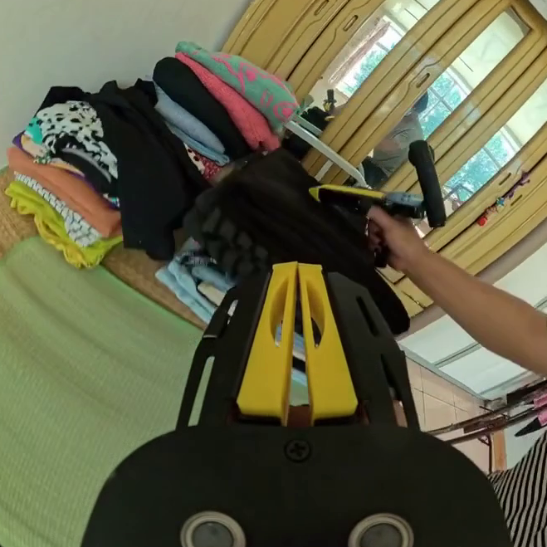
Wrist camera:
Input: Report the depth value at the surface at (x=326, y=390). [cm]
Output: I'd estimate 6.5 cm.
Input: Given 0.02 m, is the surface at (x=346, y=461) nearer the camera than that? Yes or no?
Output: no
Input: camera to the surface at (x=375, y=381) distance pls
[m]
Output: Its depth is about 0.065 m.
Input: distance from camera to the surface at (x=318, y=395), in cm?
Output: Approximately 6.4 cm.
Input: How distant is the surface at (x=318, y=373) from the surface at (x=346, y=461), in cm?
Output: I get 3.0 cm.
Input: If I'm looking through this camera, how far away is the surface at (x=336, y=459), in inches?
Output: The camera is 1.7 in from the surface at (x=336, y=459).
